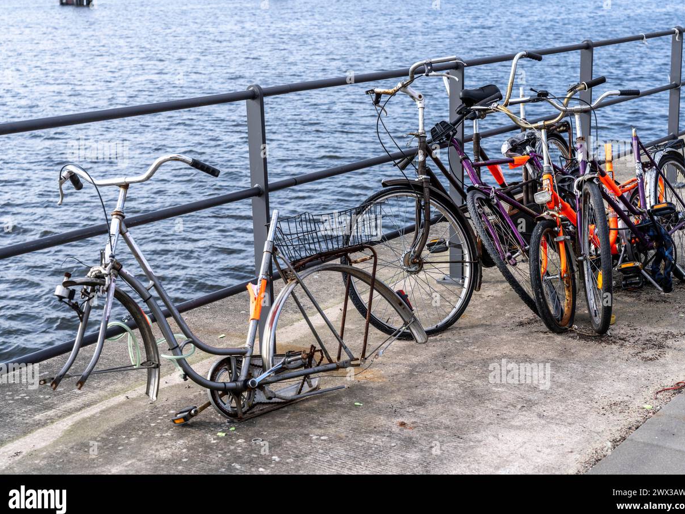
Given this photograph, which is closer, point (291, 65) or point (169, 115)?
point (169, 115)

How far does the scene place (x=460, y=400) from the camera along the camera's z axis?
398 centimetres

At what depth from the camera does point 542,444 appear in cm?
355

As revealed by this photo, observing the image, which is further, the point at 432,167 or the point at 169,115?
the point at 169,115

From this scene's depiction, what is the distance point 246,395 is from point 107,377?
36.1 inches

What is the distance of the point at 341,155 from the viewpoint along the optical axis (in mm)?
18679

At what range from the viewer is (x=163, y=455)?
355cm

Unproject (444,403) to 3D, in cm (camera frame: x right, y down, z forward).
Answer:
(44, 63, 396)

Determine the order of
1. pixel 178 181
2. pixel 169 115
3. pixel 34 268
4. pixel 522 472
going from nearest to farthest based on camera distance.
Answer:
pixel 522 472 → pixel 34 268 → pixel 178 181 → pixel 169 115

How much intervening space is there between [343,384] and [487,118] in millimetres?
17926

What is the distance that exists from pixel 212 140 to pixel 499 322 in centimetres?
1617

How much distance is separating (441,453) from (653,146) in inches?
129

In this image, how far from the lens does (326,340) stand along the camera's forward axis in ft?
15.5

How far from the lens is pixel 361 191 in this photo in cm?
1530

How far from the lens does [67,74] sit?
38.4 m

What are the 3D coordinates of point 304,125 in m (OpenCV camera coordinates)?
(-0.90, -3.12, 21.79)

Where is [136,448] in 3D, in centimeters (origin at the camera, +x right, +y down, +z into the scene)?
(-81, 75, 361)

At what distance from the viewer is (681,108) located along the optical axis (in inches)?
975

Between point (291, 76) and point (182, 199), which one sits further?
point (291, 76)

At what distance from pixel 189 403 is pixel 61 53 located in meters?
47.7

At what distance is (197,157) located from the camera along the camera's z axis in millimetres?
18487

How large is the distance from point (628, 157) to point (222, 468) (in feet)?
25.2

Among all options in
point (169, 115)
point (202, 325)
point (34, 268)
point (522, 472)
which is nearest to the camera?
point (522, 472)
